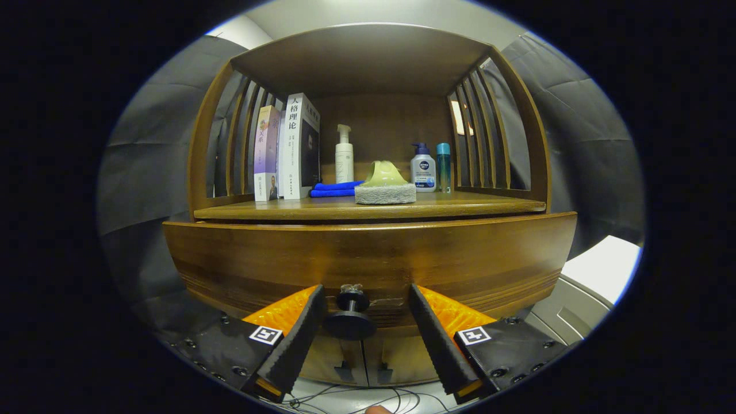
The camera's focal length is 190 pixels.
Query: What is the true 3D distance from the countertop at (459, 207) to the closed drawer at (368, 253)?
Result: Around 11.2 cm, point to point.
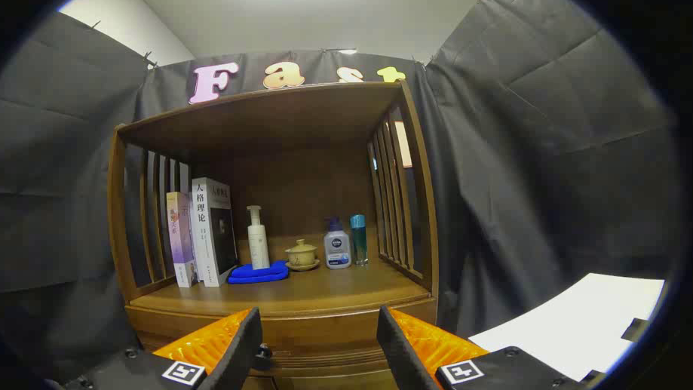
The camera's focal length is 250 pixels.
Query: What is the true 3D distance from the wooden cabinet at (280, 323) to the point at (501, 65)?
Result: Around 132.4 cm, point to point.
